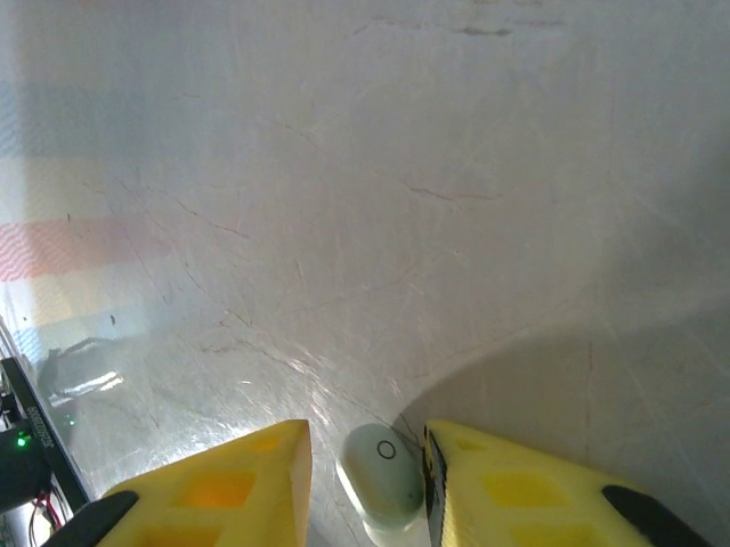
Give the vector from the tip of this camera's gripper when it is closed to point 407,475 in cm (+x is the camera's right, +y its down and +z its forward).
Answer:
(0.9, 0.7, 0.0)

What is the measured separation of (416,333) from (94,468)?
0.976 feet

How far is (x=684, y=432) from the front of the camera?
63mm

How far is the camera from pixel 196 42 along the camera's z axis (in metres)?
0.123

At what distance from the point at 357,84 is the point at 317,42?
0.048 feet

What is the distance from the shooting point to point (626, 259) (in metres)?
0.063

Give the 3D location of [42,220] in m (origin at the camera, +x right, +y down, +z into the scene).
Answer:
(-0.185, -0.032, 0.259)

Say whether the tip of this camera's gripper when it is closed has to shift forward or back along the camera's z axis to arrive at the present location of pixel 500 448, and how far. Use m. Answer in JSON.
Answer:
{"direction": "back", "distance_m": 0.017}

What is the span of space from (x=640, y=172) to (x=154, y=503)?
0.080 m

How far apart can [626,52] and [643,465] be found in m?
0.059

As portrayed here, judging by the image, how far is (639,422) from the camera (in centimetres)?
6.6

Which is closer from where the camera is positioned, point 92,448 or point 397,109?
point 397,109

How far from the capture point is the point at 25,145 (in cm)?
25.2

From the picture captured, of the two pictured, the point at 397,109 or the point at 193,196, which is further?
the point at 193,196

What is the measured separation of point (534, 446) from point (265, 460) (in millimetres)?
47

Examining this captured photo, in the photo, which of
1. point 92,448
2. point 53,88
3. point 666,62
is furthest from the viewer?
point 92,448

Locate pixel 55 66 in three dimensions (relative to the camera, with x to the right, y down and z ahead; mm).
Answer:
(-136, -93, 199)

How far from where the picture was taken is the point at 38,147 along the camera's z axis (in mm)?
239

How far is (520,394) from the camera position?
0.257 ft

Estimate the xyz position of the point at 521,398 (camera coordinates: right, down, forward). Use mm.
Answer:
(28, 22, 78)

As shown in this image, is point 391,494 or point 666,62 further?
point 391,494

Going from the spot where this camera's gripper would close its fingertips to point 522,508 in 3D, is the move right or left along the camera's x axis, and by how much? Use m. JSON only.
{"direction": "right", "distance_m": 0.020}

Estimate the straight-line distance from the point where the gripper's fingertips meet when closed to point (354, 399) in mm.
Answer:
16

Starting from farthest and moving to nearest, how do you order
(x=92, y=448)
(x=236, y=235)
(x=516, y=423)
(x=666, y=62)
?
(x=92, y=448), (x=236, y=235), (x=516, y=423), (x=666, y=62)

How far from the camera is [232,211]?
12.7 centimetres

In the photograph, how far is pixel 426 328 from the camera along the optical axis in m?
0.090

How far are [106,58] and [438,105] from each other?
0.144 meters
